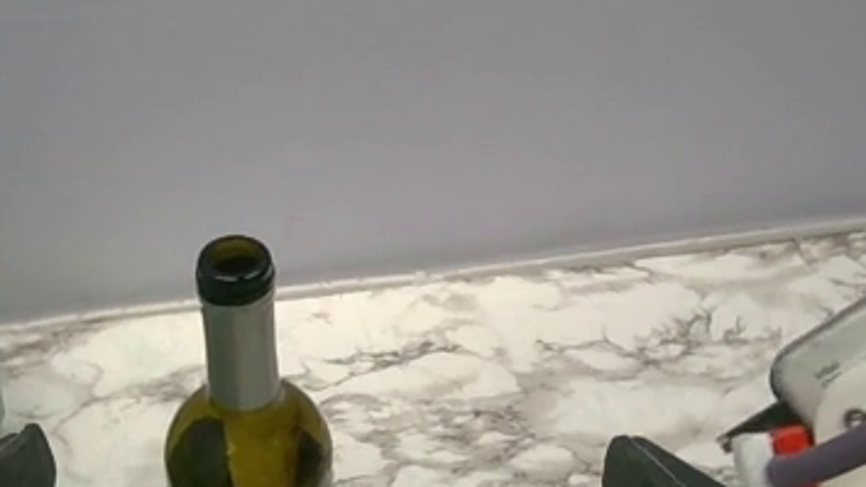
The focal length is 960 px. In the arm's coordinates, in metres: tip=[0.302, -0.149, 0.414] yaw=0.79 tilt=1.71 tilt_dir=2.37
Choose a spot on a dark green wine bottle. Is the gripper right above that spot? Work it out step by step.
Dark green wine bottle: pixel (250, 436)
Where the gripper would land: below the image
Gap right in the image ≈ -0.031 m
Gap up in the image ≈ 0.166 m
Image right, in the arm's axes = (cos(yaw), sin(yaw)) = (cos(0.79), sin(0.79)) = (0.704, 0.710)
Image up, in the arm's axes = (-sin(yaw), cos(yaw)) = (-0.710, 0.704)
Move = gap right × image right + gap up × image up = -0.031 × (0.704, 0.710) + 0.166 × (-0.710, 0.704) = (-0.140, 0.095) m
New position = tip + move = (0.302, -0.149) + (-0.140, 0.095) = (0.162, -0.054) m
Distance to move = √((-0.140)² + 0.095²) = 0.169 m
Lined up (within 0.02 m)? 0.169 ≥ 0.02, so no
